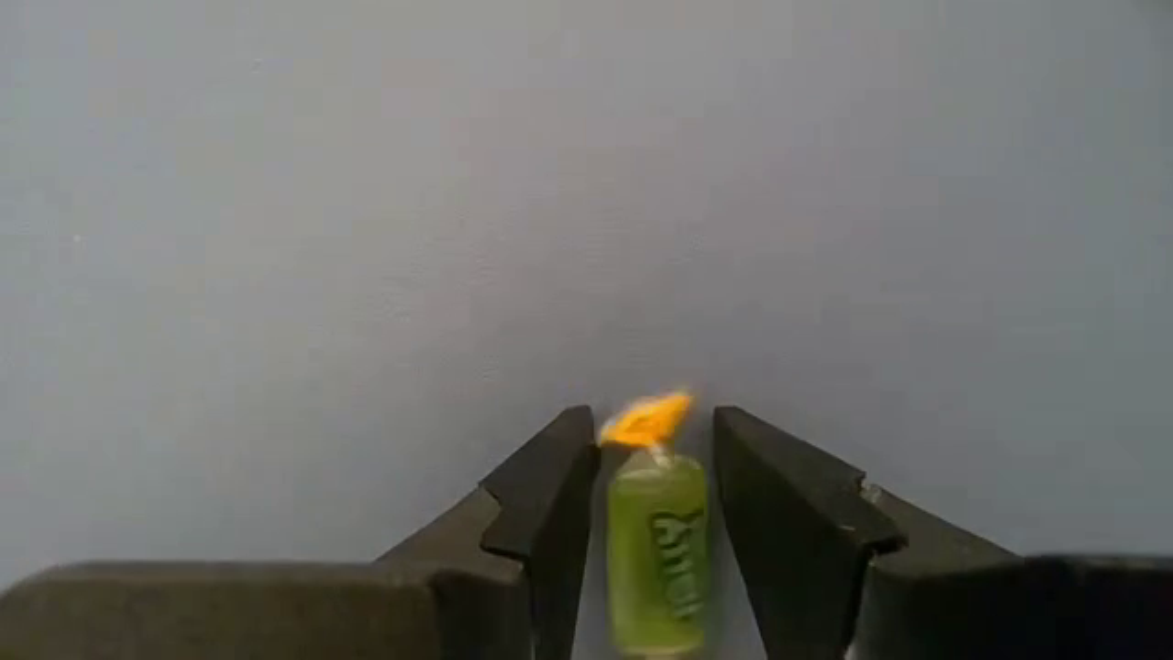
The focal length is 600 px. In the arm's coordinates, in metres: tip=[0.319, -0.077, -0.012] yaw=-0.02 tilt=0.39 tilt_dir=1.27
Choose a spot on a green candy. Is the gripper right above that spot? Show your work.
Green candy: pixel (657, 550)
Going straight down, the gripper lands at: (645, 439)
Gap right in the picture ≈ -0.001 m
Gap up in the picture ≈ -0.017 m
Picture right, in the arm's axes = (cos(yaw), sin(yaw)) = (cos(-0.02), sin(-0.02)) = (1.000, -0.020)
Picture up, in the arm's axes = (-sin(yaw), cos(yaw)) = (0.020, 1.000)
Move = gap right · picture right + gap up · picture up = -0.001 · (1.000, -0.020) + (-0.017) · (0.020, 1.000) = (-0.001, -0.017) m
Goal = tip + move = (0.319, -0.077) + (-0.001, -0.017) = (0.318, -0.094) m
Length of the move = √((-0.001)² + (-0.017)²) = 0.017 m
Lined up (within 0.02 m)? 0.017 < 0.02, so yes
